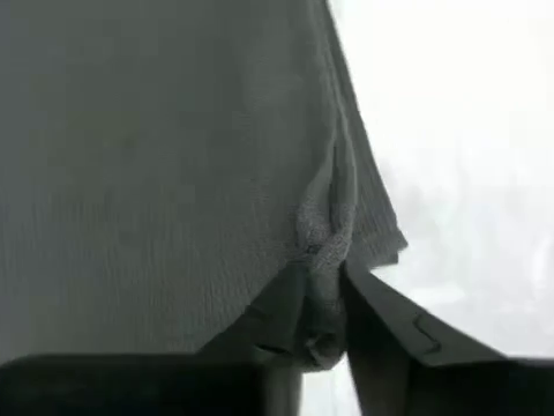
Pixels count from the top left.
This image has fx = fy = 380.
Tell me the distance from the camera to the point at (531,163).
a. 44 mm b. 76 mm c. 132 mm d. 230 mm
=> d.
Which object lies further away from the lens, the point at (416,307) or the point at (399,270)?
a. the point at (399,270) b. the point at (416,307)
=> a.
For this image, determine the depth of the point at (268,350).
a. 27 mm b. 13 mm c. 58 mm d. 124 mm
=> c.
Tell me the distance from the viewpoint to the point at (532,135).
a. 229 mm b. 140 mm c. 374 mm d. 612 mm
=> a.
